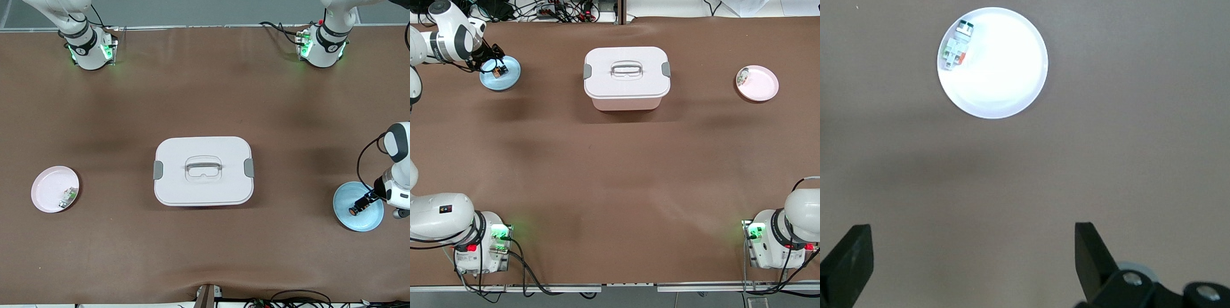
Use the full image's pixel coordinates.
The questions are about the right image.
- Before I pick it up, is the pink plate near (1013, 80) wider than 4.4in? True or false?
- True
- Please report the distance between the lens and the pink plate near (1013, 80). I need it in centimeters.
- 58.6cm
